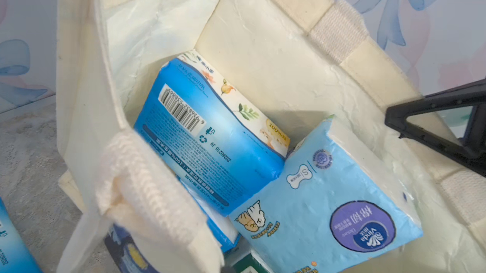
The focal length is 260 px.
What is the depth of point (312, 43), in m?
0.213
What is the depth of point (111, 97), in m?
0.088
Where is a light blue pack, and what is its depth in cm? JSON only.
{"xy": [326, 214], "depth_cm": 21.0}
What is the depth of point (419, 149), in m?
0.216
